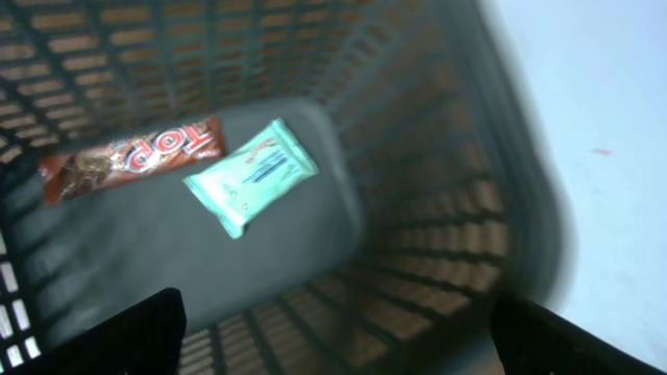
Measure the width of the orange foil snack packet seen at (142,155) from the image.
4.4 centimeters
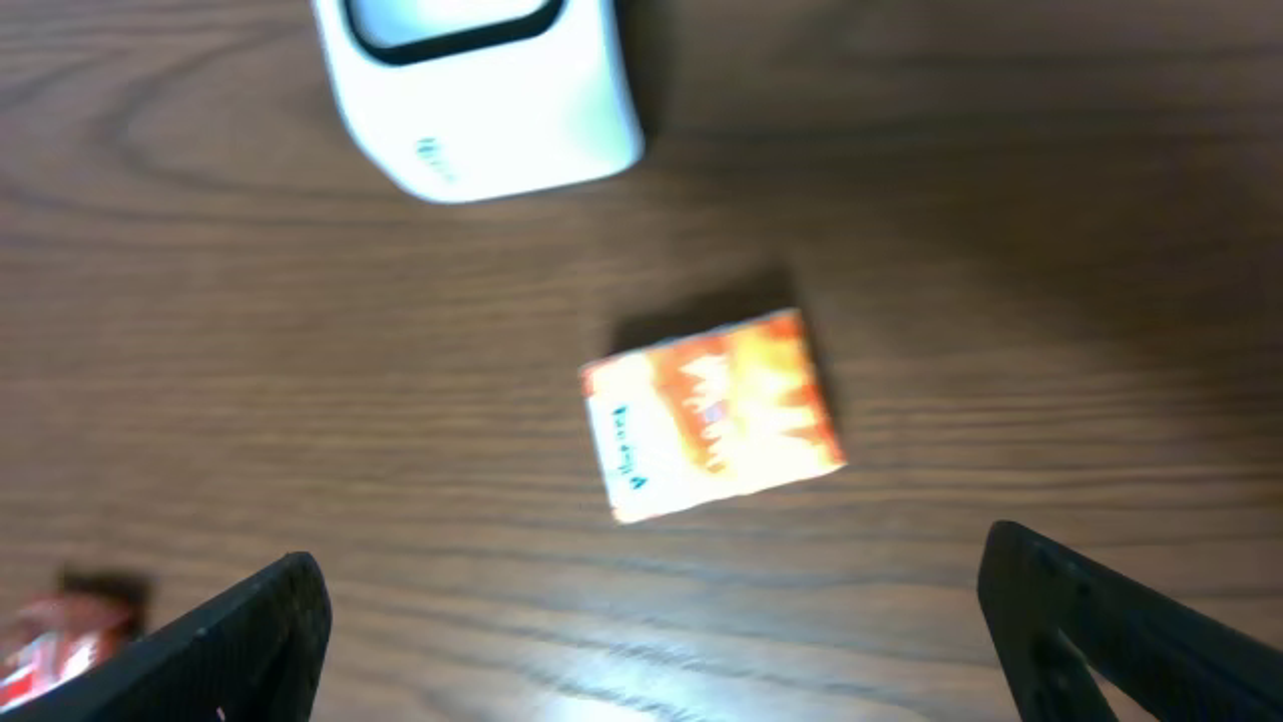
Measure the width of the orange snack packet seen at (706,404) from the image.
5.1 centimeters
